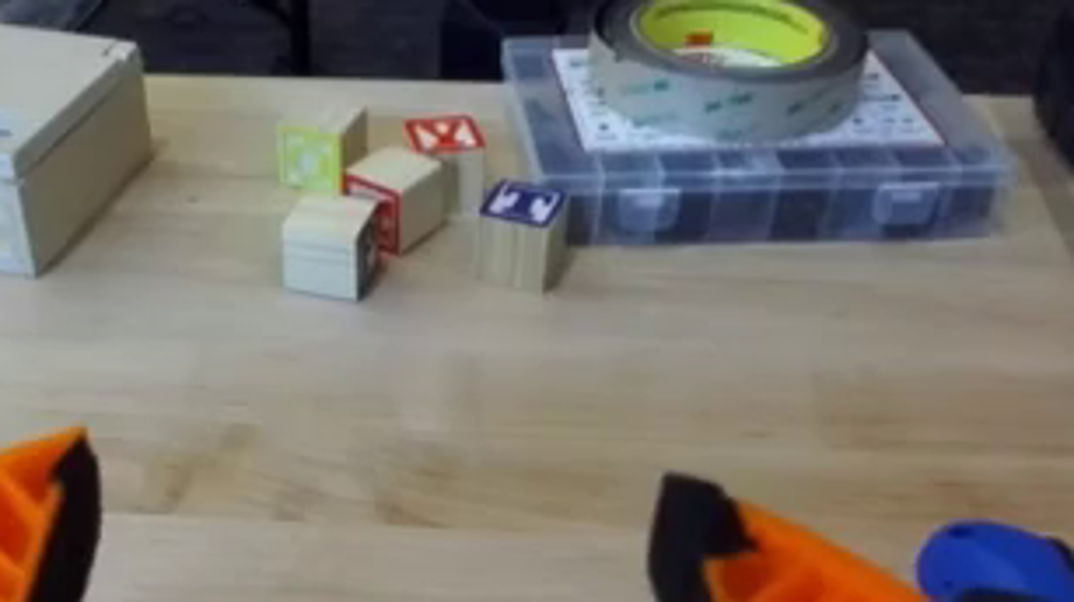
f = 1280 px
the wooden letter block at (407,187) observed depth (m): 0.50
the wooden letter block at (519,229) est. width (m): 0.03
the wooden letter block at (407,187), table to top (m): 0.03
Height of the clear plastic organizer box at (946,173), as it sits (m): 0.04
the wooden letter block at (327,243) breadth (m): 0.04
